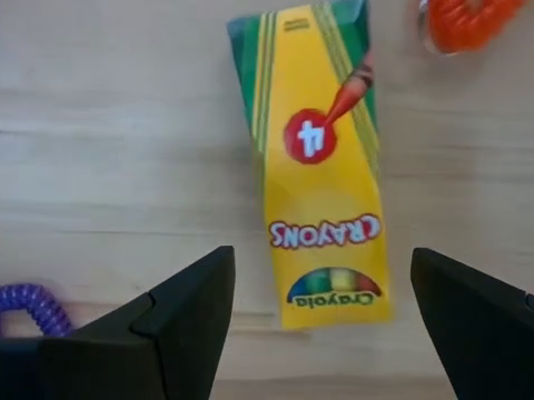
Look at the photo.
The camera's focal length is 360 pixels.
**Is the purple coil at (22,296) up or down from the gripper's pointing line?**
Down.

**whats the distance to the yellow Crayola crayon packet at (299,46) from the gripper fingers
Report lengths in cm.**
6.3cm.

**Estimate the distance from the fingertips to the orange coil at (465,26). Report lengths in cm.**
8.0cm.

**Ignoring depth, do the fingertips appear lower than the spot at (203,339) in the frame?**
No.

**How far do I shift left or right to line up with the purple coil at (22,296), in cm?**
Left 11.1cm.

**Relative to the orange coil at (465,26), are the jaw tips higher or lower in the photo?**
Lower.

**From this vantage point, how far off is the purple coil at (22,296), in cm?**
13.6cm.

